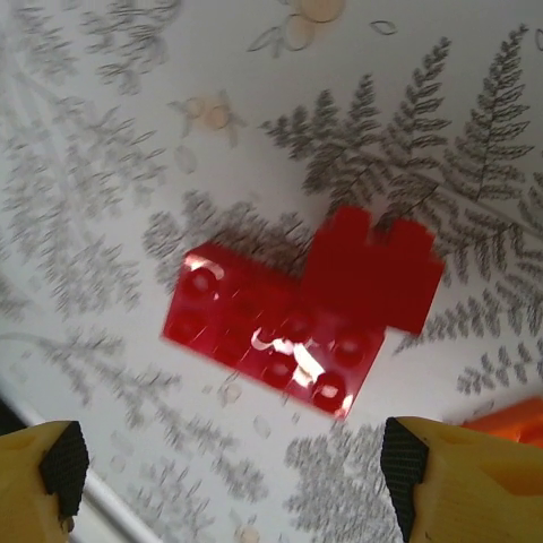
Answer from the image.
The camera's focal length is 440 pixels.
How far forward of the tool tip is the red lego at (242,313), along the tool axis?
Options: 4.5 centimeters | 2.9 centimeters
4.5 centimeters
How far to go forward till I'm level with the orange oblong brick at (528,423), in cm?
2.5 centimeters
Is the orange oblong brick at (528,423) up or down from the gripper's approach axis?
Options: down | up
down
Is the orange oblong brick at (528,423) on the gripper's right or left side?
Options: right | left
right
